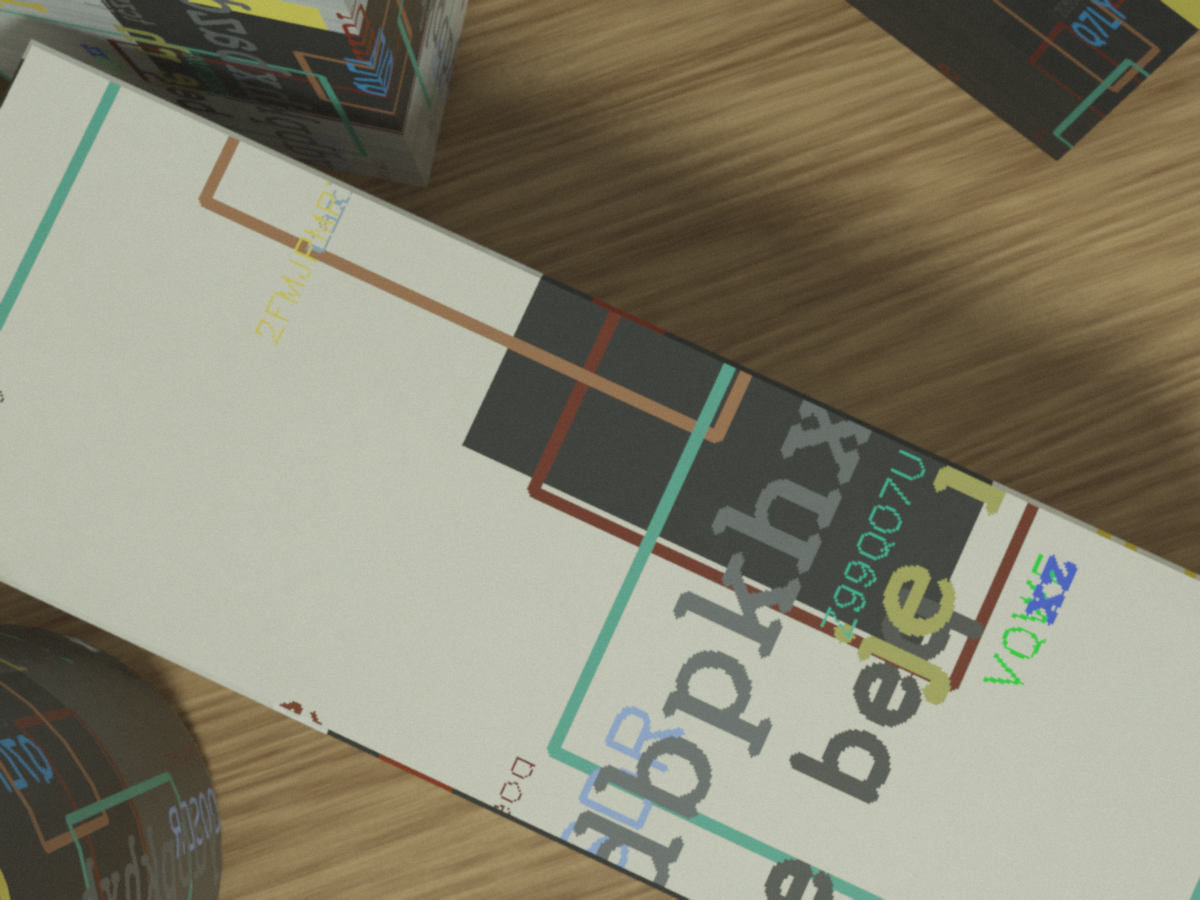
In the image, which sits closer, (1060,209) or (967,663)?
(967,663)

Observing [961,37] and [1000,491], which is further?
[961,37]

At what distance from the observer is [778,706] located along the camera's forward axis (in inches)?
8.75

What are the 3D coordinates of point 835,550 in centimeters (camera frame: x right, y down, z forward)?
(2.9, 1.3, 22.4)

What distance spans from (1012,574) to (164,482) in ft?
0.35

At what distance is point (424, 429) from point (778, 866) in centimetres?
7.0

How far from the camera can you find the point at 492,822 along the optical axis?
0.29 m

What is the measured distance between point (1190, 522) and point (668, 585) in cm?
11.1

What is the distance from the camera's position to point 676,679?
223 millimetres

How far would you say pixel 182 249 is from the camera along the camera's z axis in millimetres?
227

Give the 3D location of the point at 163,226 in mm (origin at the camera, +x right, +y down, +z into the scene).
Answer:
(-55, -28, 227)

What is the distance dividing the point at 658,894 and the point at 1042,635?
0.09 m

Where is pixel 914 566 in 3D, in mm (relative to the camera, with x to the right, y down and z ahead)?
(39, 15, 224)

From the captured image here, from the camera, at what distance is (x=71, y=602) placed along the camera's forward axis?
223mm

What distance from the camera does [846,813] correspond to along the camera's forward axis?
0.22 metres

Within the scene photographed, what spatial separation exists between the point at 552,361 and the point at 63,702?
3.19 inches

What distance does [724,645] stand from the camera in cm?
22.3

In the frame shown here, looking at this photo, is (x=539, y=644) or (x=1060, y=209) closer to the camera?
(x=539, y=644)

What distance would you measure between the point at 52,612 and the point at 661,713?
0.12 metres

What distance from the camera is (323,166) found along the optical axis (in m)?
0.29

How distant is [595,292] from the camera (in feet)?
0.97
